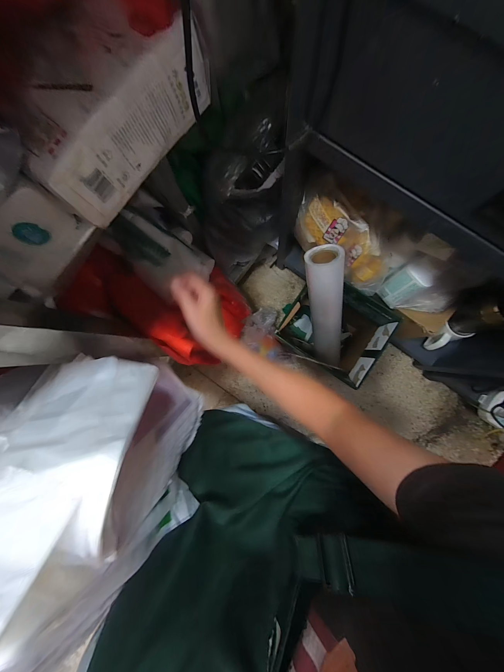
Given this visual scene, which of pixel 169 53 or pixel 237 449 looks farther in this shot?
pixel 237 449

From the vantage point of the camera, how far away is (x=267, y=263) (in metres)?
0.773

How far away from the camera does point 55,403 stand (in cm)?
24.0

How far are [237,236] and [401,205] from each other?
1.066 feet

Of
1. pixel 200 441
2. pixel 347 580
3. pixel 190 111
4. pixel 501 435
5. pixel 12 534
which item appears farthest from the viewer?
pixel 501 435

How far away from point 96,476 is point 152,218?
21.14 inches

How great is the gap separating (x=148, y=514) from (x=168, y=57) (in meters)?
0.561

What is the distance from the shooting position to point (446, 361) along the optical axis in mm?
599

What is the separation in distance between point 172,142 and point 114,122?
0.281 ft

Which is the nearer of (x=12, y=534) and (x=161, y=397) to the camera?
(x=12, y=534)

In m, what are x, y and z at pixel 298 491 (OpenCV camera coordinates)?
(0.085, 0.285, 0.423)

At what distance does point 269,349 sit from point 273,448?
266mm

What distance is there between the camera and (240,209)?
1.579 ft

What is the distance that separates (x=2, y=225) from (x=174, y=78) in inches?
10.67

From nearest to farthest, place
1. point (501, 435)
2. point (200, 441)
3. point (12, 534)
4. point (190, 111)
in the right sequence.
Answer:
point (12, 534) < point (190, 111) < point (200, 441) < point (501, 435)

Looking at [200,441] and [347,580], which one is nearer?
[347,580]

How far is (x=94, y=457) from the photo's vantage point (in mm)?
196

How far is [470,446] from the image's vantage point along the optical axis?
2.321ft

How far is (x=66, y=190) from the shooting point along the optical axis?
270mm

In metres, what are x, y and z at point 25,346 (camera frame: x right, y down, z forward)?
(-0.272, 0.013, 0.278)

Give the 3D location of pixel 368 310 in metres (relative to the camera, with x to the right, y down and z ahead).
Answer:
(0.256, -0.056, 0.506)

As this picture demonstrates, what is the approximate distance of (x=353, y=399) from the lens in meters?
0.730

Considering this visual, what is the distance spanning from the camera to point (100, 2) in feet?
0.835
